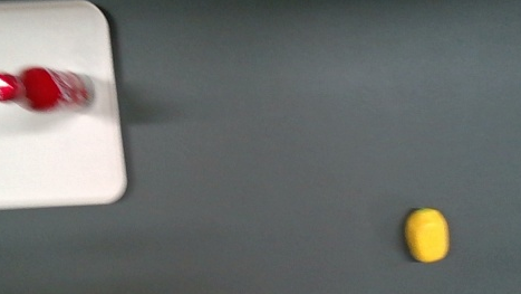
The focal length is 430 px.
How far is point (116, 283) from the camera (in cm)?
63.7
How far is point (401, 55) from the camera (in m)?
0.574
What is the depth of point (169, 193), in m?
0.609
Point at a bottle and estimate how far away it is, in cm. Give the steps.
Position in the image: (40, 88)
Endpoints: (36, 67), (36, 110)
Size in the image = 110 - 67 = 43 px
Physical size: about 4.4 cm
Distance = focal length * physical size / size in the image = 430 * 4.4 / 43 = 44.0 cm
